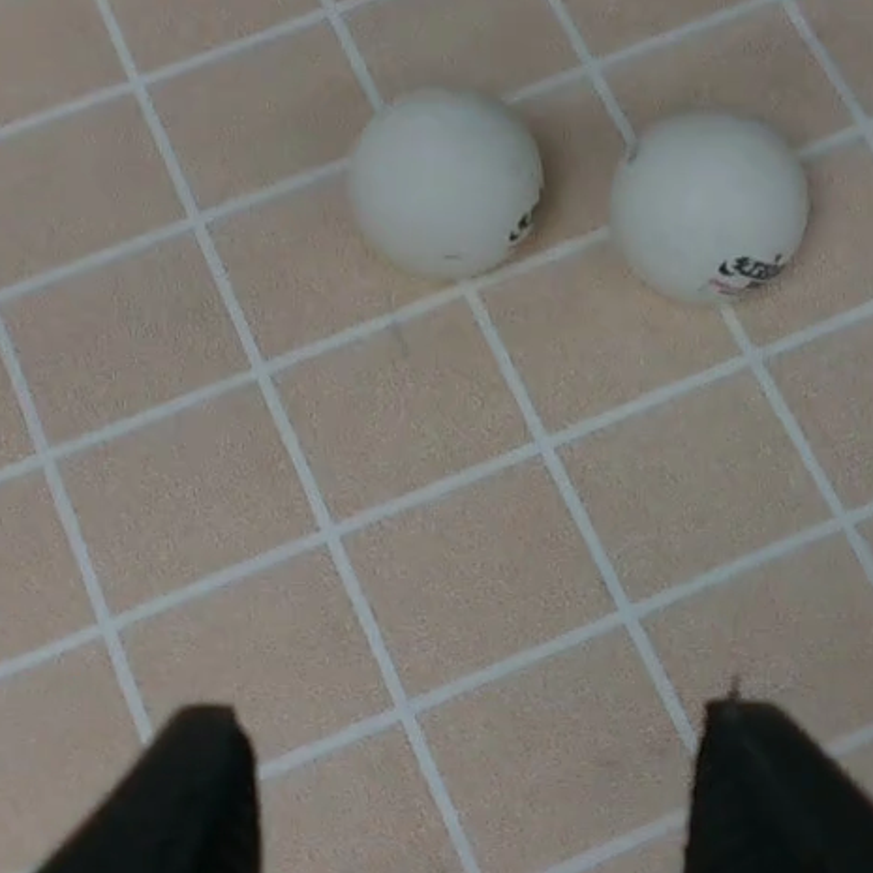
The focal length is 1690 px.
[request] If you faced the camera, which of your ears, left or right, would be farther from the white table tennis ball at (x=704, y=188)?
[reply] right
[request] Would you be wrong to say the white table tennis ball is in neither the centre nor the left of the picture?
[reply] no
